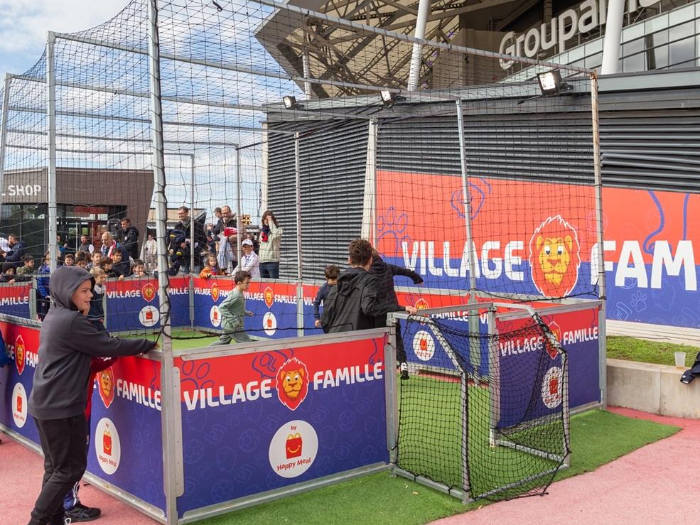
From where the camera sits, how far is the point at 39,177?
27.6ft

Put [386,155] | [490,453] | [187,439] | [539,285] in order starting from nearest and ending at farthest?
1. [187,439]
2. [490,453]
3. [539,285]
4. [386,155]

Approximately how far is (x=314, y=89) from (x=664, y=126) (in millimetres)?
6874

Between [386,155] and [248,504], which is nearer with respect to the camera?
[248,504]

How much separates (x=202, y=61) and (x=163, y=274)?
2325 millimetres

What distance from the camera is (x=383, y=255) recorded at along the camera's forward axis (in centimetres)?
1342

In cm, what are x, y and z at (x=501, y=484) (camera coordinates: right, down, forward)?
(108, 158, 472)

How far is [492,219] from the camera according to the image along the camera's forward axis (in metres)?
11.4

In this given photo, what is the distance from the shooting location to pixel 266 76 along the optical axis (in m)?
6.24

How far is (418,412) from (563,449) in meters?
1.48

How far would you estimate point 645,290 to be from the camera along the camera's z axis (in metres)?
9.13

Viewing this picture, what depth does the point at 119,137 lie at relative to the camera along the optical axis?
866 cm

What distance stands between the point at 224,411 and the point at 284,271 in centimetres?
1293

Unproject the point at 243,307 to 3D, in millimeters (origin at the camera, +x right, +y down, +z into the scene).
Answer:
(-1368, 572, 8488)

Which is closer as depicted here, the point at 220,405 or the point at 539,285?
the point at 220,405

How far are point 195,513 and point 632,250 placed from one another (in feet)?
24.3

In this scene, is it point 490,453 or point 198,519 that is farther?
point 490,453

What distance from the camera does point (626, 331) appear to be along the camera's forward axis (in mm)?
9243

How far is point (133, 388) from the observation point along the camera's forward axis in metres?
4.29

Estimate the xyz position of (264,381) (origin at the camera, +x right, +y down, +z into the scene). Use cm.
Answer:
(-56, 78, 432)

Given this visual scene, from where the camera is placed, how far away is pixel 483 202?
11.7 m

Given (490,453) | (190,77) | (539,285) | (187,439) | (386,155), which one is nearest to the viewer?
(187,439)

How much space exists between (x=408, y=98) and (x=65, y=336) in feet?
30.3
